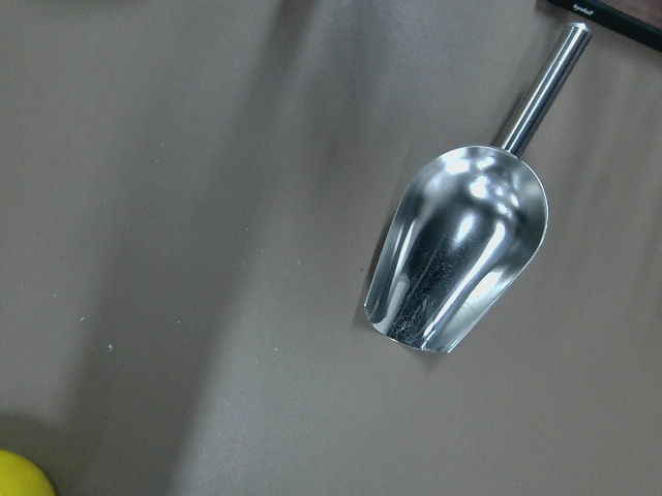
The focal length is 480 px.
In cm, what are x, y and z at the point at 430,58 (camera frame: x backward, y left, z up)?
(-35.2, -7.3, 13.9)

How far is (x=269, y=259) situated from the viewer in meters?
0.34

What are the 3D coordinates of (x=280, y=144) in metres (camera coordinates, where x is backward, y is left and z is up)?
(-0.342, 0.037, 0.073)

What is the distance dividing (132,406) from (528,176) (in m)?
0.31

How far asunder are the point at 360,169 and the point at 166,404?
215 millimetres

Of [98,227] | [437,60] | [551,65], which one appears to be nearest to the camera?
[551,65]

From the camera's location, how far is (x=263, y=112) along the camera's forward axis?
341mm

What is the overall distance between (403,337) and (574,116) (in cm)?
21.1

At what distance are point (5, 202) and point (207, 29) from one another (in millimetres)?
182

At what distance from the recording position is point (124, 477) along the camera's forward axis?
0.33 metres

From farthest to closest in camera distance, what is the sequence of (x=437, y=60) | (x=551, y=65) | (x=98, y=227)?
(x=437, y=60) > (x=98, y=227) > (x=551, y=65)

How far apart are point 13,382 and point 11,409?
1.8 cm

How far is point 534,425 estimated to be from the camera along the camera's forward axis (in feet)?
1.17

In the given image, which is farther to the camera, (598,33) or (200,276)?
(598,33)

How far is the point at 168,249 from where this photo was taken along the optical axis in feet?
1.10

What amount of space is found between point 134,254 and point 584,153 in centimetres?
33.8

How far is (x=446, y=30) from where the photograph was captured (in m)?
0.35

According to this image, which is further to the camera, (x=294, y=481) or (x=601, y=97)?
(x=601, y=97)

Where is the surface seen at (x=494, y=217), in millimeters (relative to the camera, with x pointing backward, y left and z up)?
(-321, -109, 20)

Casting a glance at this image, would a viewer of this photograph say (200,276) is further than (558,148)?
No

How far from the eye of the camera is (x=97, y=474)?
328 mm

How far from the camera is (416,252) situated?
329mm

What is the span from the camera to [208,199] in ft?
1.10
